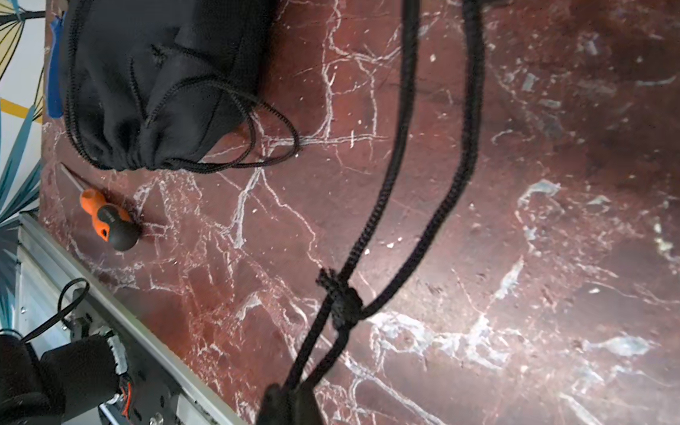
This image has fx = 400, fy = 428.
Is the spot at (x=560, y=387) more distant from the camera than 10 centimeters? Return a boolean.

true

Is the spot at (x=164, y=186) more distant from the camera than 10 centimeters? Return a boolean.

true

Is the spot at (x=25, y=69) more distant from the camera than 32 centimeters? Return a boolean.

true

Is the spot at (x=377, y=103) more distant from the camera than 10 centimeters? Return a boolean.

true

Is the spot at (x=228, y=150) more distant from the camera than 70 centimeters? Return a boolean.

false

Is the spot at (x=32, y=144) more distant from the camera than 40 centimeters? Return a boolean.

true

